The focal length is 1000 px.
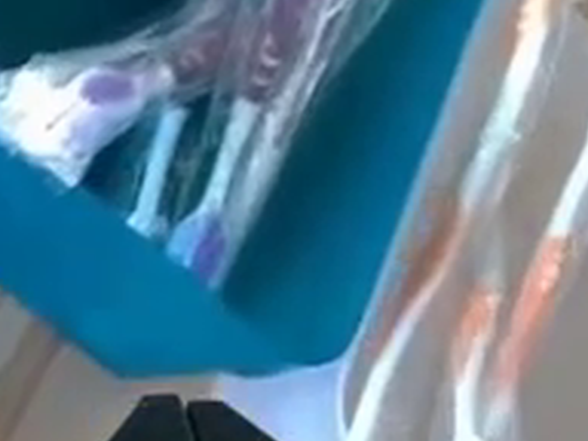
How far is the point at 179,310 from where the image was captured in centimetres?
21.8

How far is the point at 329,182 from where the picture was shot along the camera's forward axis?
284 mm

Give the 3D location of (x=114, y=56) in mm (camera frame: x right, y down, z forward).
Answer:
(-38, -35, 208)

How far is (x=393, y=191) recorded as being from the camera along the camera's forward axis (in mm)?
264

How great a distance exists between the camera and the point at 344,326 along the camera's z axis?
0.234 m

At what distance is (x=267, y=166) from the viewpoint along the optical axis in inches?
10.78

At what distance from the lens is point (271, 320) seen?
0.256 meters

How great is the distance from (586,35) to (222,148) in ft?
0.444

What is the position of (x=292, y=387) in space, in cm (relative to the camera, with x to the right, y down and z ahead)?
(-0.1, 3.9, 23.4)

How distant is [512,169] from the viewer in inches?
12.49

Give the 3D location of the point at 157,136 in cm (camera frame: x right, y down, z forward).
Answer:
(-3.8, -2.3, 27.6)

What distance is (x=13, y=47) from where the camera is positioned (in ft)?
0.899

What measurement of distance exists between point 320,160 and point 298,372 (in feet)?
0.258

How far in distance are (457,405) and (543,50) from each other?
0.116 meters

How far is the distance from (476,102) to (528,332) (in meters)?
0.071

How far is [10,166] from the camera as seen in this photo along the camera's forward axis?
0.192 meters

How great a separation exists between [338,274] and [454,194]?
0.072m
